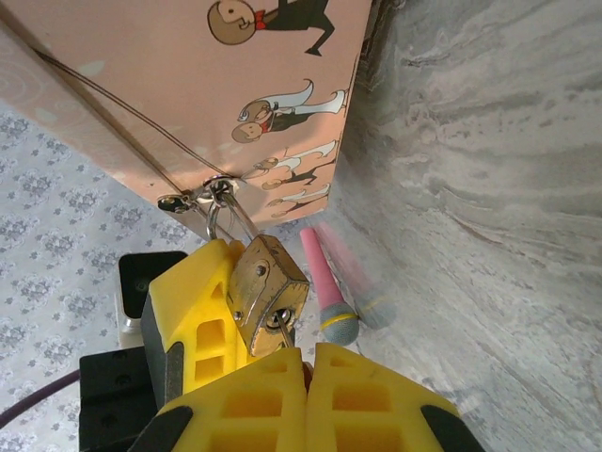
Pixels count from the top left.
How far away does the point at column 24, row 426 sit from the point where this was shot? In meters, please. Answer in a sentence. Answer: The point at column 24, row 426 is at a depth of 0.623 meters.
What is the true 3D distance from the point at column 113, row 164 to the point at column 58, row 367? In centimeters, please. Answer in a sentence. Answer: Measured in 3D, the distance from the point at column 113, row 164 to the point at column 58, row 367 is 68.8 centimeters.
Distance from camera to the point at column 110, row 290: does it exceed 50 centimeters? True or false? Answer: true
